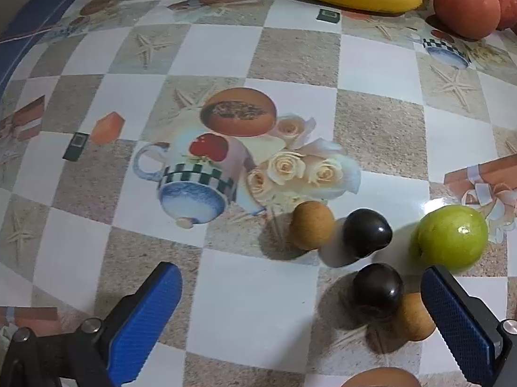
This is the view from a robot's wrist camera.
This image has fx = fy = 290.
Could you tell me whether the dark fruit seen at 368,231 would fit into a gap 40 mm wide? Yes
Could you tell me whether the small brown fruit seen at 313,223 would fit into a gap 40 mm wide? Yes
I need the actual distance from the dark fruit seen at 368,231 to the green fruit seen at 451,235, not the on-screen one. (in millimeters) About 44 mm apart.
